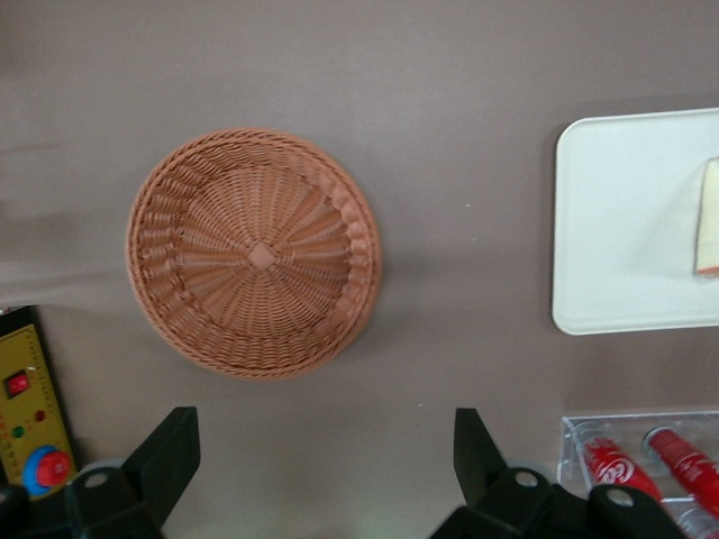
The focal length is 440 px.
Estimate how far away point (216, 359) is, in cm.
52.9
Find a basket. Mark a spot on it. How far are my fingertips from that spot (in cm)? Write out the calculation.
Where the fingertips would meet: pixel (330, 414), depth ≈ 16.3 cm
Basket: pixel (255, 257), depth ≈ 53.9 cm
Ahead = object depth − fingertip depth = 53.9 − 16.3 = 37.6 cm
Right of the fingertips ≈ -12.0 cm
Down from the fingertips ≈ -7.4 cm
Straight-line distance = √(ahead² + right² + down²) = √(37.6² + (-12.0)² + (-7.4)²) = 40.2 cm
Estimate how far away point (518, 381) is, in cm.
58.8
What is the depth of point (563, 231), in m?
0.538
